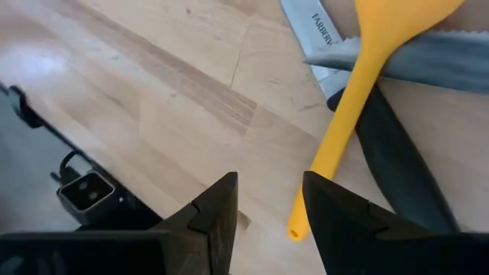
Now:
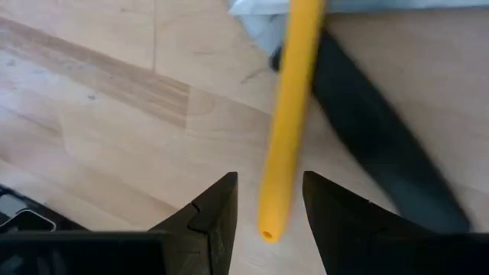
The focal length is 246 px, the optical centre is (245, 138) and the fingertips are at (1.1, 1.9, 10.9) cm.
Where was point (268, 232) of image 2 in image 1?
[295, 232]
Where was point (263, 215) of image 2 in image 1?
[294, 217]
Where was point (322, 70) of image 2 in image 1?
[368, 117]
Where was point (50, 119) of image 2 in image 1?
[133, 105]
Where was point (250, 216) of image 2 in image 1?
[281, 217]
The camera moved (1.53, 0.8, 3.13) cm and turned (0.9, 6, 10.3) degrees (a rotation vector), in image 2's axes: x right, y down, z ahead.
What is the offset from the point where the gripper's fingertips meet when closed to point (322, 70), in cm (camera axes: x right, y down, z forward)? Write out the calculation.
Match in image 1: (368, 117)
Lens distortion: small
Without the rotation = (368, 117) rotated by (-0.9, -6, -10.3) degrees = (332, 103)
Disparity in y = 103 - 70 = 33 px
Pixels from centre = 103 - 138 = -35 px
Depth = (focal length × move down - pixels from centre × move ahead) / disparity = (246 × 0.8 - (-35) × 3.13) / 33 = (196.8 - (-109.55)) / 33 = 306.35 / 33 = 9.3 cm
Right of the camera = (x - centre x) × depth / focal length = (322 - 245) × 9.3 / 246 = 2.9 cm
Down from the camera = (y - centre y) × depth / focal length = (70 - 138) × 9.3 / 246 = -2.6 cm
Offset = (right, down, depth) - fingertips = (2.9, -2.6, 9.3) - (1.1, 1.9, 10.9) = (1.8, -4.5, -1.6) cm
Between the fingers? no
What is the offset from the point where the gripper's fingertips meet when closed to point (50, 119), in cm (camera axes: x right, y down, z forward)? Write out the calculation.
Match in image 1: (133, 105)
Lens distortion: small
Without the rotation = (133, 105) rotated by (-0.9, -6, -10.3) degrees = (96, 131)
Disparity in x = 96 - 50 = 46 px
Pixels from centre = 96 - 245 = -149 px
Depth = (focal length × move right - pixels from centre × move ahead) / disparity = (246 × 1.53 - (-149) × 3.13) / 46 = (376.38 - (-466.37)) / 46 = 842.75 / 46 = 18.3 cm
Right of the camera ≈ -14.8 cm
Down from the camera ≈ -1.4 cm
Offset = (right, down, depth) - fingertips = (-14.8, -1.4, 18.3) - (1.1, 1.9, 10.9) = (-15.9, -3.3, 7.4) cm
Between the fingers? no
